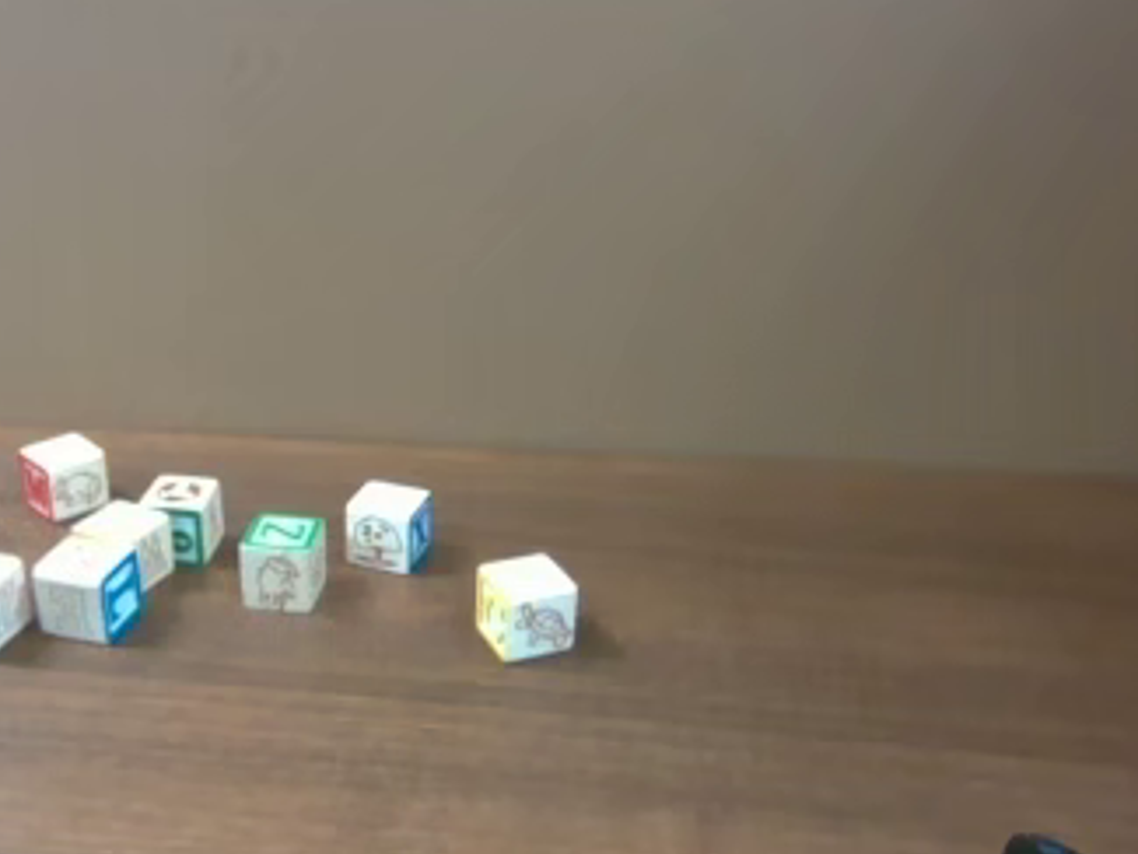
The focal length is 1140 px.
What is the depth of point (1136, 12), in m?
0.524
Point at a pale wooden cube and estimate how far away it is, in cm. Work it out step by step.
Location: (64, 463)
Endpoints: (26, 487), (108, 466)
Apparent size = sqrt((108 - 26)**2 + (487 - 466)**2) = 85 px
Real size ~ 3.9 cm
Distance from the camera = focal length * real size / apparent size = 1140 * 3.9 / 85 = 52.3 cm
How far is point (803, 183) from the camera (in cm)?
56.7
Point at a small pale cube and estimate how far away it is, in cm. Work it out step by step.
Location: (530, 596)
Endpoints: (477, 607), (576, 607)
Apparent size = 576 - 477 = 99 px
Real size ~ 3.9 cm
Distance from the camera = focal length * real size / apparent size = 1140 * 3.9 / 99 = 44.9 cm
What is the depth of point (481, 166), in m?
0.574
